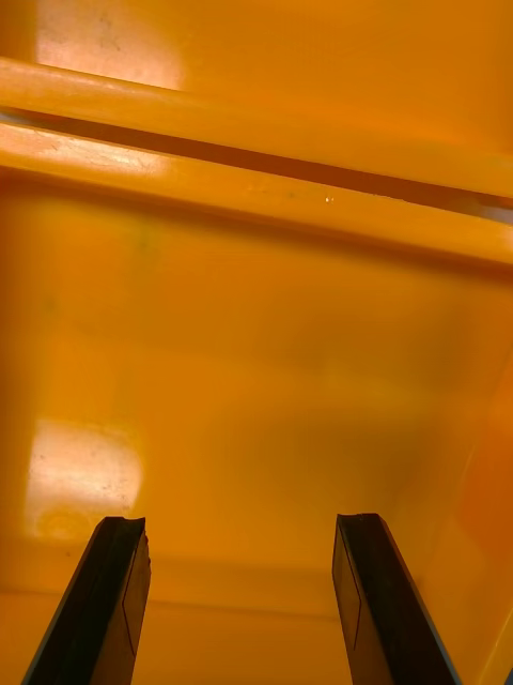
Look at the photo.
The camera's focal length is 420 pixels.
Prompt: From point [180, 116], how far is point [31, 81]?
[1] 9.6 centimeters
[2] 2.8 centimeters
[3] 5.2 centimeters
Response: 3

Prompt: Along the viewing direction, how far away is point [203, 680]?
[1] 91.3 centimeters
[2] 16.5 centimeters
[3] 51.7 centimeters
[4] 29.2 centimeters
Response: 4

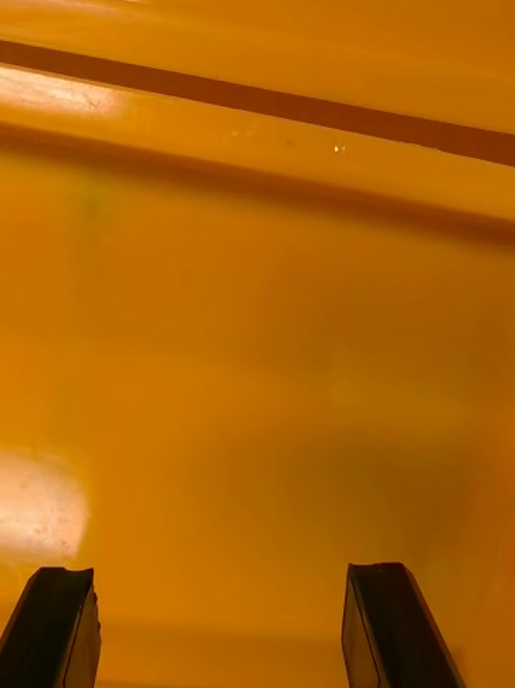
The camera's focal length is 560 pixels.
Prompt: From point [507, 390], how far is point [155, 473]?
[1] 35.0 centimeters
[2] 16.9 centimeters
[3] 50.5 centimeters
[4] 24.3 centimeters
Response: 2

Prompt: Along the viewing direction, how far away is point [46, 246]?
[1] 11.7 centimeters
[2] 42.4 centimeters
[3] 80.9 centimeters
[4] 22.2 centimeters
Response: 4

